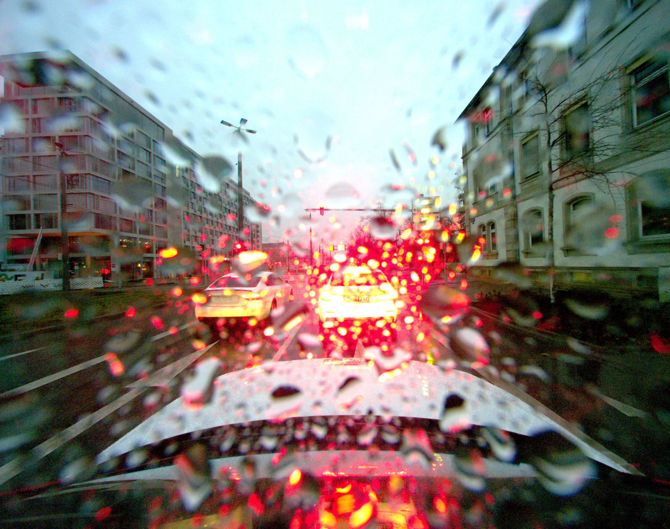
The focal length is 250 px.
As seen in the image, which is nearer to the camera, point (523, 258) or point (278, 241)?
point (523, 258)

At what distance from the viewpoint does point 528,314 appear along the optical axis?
6145 mm

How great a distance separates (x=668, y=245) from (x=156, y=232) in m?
69.1

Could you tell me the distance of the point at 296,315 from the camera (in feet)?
17.1

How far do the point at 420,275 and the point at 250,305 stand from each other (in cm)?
389

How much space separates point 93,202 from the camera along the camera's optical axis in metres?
41.3

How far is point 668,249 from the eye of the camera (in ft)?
24.4

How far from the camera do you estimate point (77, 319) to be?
7.11 meters

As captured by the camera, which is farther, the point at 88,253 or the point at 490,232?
the point at 88,253

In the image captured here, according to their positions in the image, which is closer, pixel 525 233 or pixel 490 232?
pixel 525 233

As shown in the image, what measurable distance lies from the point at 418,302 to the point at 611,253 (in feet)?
29.8

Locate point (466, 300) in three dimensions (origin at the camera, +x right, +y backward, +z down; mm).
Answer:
(4620, -9166, 1366)

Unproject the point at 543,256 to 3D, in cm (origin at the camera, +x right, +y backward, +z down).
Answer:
(985, -1213, -33)

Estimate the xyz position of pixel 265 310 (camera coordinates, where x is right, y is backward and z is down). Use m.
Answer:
(-1.82, -6.09, 1.15)

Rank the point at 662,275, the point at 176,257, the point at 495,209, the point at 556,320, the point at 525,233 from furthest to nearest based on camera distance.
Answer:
the point at 176,257 > the point at 495,209 > the point at 525,233 > the point at 662,275 > the point at 556,320

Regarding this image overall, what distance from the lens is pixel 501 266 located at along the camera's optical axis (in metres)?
15.1

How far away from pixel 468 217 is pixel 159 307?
769 inches

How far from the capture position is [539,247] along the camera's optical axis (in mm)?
12551

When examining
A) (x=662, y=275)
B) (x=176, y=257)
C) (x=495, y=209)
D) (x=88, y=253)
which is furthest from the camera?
(x=176, y=257)

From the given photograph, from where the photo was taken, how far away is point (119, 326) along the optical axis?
21.4 feet

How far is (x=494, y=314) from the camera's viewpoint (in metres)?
6.95

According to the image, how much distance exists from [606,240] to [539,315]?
635 cm

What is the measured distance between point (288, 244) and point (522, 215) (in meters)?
41.1
